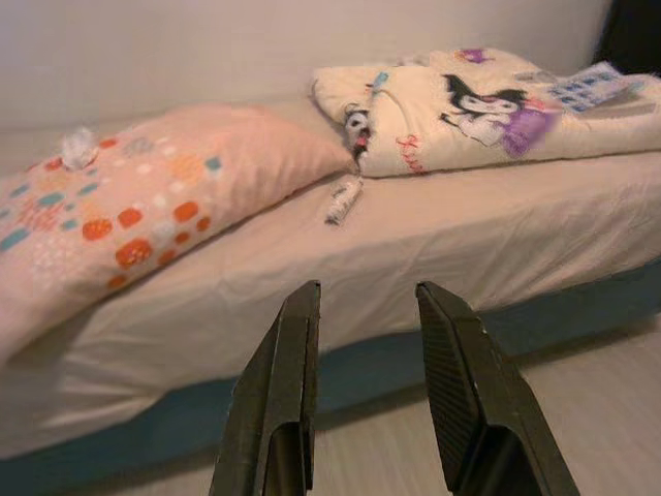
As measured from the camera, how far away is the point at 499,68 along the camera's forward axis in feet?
3.809

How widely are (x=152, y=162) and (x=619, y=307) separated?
0.984 metres

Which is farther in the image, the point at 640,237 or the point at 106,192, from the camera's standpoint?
the point at 640,237

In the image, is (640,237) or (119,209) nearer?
(119,209)

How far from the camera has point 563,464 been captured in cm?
6.3

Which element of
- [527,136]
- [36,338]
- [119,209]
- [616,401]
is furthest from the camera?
[616,401]

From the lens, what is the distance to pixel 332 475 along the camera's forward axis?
2.725 feet

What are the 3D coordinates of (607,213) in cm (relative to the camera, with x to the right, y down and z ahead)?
(48.5, -5.3, 72.8)

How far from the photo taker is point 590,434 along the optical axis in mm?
859

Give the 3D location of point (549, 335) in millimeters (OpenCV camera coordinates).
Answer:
(475, 199, 904)

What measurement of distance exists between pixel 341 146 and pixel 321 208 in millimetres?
291

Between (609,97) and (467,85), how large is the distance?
0.905 ft

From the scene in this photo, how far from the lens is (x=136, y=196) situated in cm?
60.4

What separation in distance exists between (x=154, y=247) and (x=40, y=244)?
0.135 metres

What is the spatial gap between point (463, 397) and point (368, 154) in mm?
769

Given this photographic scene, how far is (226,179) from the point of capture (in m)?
0.676

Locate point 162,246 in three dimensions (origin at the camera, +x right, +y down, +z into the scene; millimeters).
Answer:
(-242, 4, 603)

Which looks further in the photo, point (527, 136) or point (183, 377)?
point (527, 136)

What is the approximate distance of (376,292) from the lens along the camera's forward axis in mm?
676

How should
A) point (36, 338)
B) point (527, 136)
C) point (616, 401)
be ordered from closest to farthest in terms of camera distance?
point (36, 338)
point (527, 136)
point (616, 401)

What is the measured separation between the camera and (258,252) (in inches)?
25.51

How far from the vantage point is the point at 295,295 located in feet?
0.339

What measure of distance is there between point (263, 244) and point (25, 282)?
0.313m
